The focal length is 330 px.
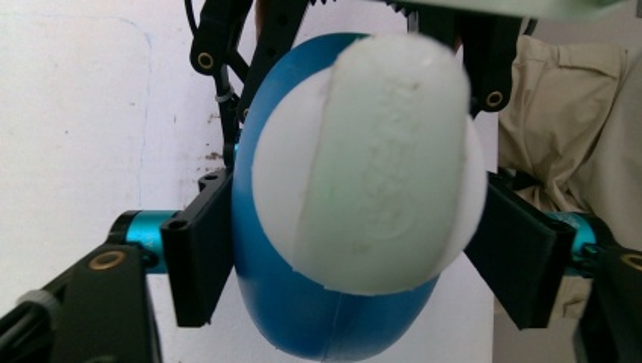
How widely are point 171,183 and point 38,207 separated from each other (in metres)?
0.11

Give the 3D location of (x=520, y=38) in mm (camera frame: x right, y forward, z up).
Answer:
(253, 416, 183)

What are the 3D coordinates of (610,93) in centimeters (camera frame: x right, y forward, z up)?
(33.8, 38.0, 10.3)

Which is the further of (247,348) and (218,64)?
(247,348)

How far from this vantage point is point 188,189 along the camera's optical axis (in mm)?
275

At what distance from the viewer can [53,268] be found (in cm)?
27.1

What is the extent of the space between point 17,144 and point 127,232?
0.950 ft

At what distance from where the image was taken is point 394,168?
6.1 centimetres

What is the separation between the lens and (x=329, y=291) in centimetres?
8.2

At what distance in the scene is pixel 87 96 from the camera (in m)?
0.28

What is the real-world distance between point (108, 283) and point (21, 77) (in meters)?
0.33

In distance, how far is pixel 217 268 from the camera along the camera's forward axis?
0.287 ft

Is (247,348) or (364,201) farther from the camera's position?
(247,348)

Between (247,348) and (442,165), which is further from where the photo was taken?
(247,348)

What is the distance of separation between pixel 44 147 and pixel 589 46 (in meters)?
0.60

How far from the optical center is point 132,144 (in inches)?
10.93

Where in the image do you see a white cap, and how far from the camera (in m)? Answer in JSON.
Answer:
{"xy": [379, 168], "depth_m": 0.061}

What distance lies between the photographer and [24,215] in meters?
0.27
